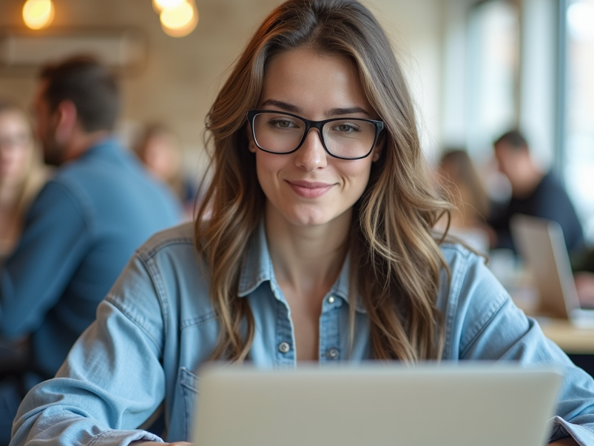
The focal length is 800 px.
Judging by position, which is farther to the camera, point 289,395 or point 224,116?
point 224,116

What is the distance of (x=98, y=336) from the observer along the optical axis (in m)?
1.20

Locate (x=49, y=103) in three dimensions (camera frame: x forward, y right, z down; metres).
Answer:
(2.49, -0.77, -0.37)

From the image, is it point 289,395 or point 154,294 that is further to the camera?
point 154,294

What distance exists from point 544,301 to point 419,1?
5602 millimetres

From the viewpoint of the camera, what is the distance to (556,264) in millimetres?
2488

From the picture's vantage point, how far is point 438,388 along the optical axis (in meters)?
0.70

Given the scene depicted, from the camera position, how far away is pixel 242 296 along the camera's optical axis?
1325mm

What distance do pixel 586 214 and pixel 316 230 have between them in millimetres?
4691

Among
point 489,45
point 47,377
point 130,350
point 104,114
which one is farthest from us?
point 489,45

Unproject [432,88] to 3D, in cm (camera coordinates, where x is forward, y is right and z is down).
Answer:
(797, 133, -132)

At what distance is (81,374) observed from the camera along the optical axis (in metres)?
1.13

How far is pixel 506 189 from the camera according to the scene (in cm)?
684

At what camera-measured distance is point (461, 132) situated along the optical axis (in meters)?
7.84

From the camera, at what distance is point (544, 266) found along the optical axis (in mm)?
2632

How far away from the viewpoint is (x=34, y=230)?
2053mm

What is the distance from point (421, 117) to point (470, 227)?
3515mm

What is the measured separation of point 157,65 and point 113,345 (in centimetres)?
699

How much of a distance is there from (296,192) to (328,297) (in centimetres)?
19

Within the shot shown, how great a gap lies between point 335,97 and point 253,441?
26.7 inches

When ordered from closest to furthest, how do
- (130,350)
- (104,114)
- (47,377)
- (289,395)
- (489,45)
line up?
(289,395), (130,350), (47,377), (104,114), (489,45)

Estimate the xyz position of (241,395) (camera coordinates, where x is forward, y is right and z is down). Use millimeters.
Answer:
(682, -47, 147)
